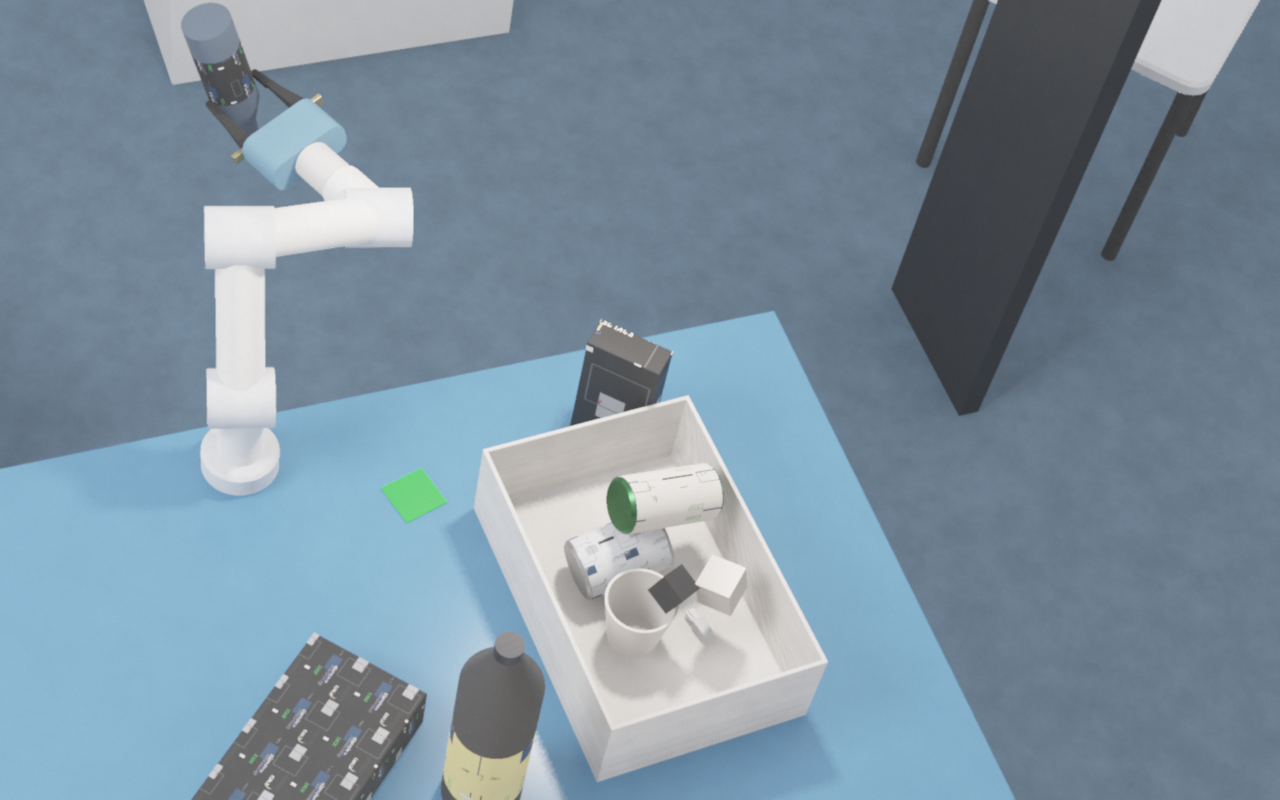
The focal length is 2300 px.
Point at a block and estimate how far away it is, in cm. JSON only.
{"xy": [721, 585], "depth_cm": 256.5}
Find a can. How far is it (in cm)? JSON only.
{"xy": [664, 498], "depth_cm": 257.9}
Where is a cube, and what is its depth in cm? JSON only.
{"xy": [673, 589], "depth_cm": 254.8}
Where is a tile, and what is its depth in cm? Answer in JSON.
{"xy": [414, 495], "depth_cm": 271.7}
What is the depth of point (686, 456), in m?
2.76
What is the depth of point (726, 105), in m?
4.28
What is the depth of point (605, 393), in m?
2.72
